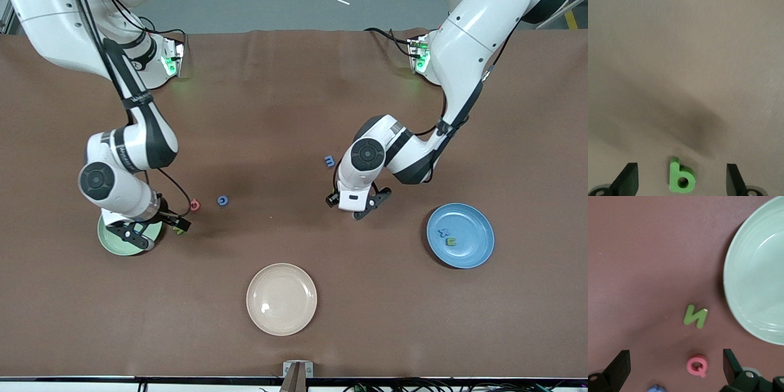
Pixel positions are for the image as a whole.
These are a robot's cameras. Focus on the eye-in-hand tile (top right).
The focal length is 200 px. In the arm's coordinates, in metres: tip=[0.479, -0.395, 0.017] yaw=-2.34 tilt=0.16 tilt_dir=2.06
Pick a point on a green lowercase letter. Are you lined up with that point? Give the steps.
Green lowercase letter: pixel (681, 176)
Going straight down, the gripper lands at: (683, 166)
Gap right in the image ≈ -0.002 m
Gap up in the image ≈ -0.009 m
Image right, in the arm's axes = (cos(yaw), sin(yaw)) = (cos(-2.34), sin(-2.34)) = (-0.696, -0.718)
Image up, in the arm's axes = (-sin(yaw), cos(yaw)) = (0.718, -0.696)
Move = gap right · image right + gap up · image up = -0.002 · (-0.696, -0.718) + (-0.009) · (0.718, -0.696) = (-0.005, 0.008) m
New position = tip + move = (0.479, -0.395) + (-0.005, 0.008) = (0.474, -0.387) m
Length of the move = √((-0.005)² + 0.008²) = 0.009 m
Lined up (within 0.02 m)? 0.009 < 0.02, so yes
